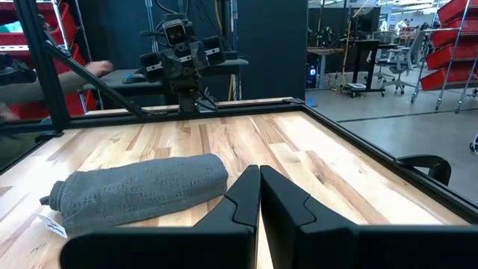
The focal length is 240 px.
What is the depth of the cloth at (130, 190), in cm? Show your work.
Physical span ≈ 24.3 cm
Endpoints: (50, 207), (226, 172)
Span in pixels = √((226 − 50)² + (207 − 172)²) = 179 px
Depth = focal length × physical span ÷ span in pixels = 240 × 24.3 ÷ 179 = 32.6 cm
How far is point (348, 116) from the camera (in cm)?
351.6
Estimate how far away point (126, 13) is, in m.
2.351
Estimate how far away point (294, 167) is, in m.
0.461
